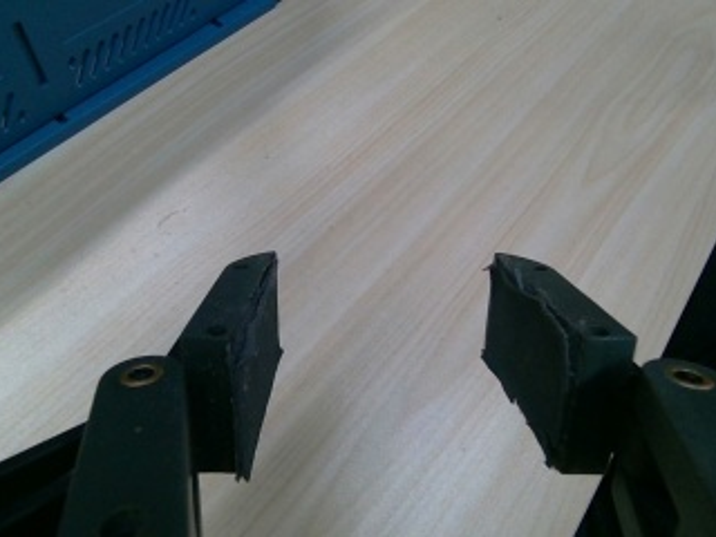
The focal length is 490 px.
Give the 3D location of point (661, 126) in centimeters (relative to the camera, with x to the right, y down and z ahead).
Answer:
(16.2, -7.6, 26.2)

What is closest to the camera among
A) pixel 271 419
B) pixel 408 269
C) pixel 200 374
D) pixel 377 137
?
pixel 200 374

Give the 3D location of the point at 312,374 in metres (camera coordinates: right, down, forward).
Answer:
(-0.016, 0.036, 0.164)

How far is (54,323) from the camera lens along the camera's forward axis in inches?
6.02

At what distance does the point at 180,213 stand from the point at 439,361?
110 mm

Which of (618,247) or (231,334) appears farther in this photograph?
(618,247)

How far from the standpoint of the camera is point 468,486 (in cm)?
16.0

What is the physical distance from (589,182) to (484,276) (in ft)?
0.27

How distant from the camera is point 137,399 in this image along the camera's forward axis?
6.3 cm

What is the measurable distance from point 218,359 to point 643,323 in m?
0.19

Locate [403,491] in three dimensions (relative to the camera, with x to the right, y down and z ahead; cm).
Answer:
(1.5, 7.1, 15.5)

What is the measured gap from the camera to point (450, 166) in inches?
8.57

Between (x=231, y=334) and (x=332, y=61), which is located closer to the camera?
(x=231, y=334)

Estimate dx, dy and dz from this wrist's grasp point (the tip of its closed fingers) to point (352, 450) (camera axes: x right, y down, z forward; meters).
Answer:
(-0.009, 0.052, 0.044)

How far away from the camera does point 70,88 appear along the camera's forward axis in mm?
174

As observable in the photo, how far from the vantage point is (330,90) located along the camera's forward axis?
22.1 centimetres

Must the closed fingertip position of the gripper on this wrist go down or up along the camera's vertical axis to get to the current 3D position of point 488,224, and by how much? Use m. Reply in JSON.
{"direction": "up", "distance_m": 0.025}

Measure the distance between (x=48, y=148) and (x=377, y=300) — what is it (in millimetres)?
136

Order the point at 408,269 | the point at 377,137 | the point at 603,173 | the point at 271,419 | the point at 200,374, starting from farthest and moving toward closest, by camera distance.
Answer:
the point at 603,173 → the point at 377,137 → the point at 408,269 → the point at 271,419 → the point at 200,374

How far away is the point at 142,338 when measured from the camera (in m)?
0.16

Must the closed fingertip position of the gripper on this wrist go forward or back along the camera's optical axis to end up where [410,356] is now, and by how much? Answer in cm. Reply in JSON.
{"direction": "forward", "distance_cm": 6.2}

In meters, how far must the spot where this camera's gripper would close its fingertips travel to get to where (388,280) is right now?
0.07

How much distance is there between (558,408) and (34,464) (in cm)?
7.7

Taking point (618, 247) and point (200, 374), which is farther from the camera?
point (618, 247)

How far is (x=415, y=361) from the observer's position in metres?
0.17

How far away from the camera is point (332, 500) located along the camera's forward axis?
0.489 ft

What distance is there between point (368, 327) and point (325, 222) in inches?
1.78
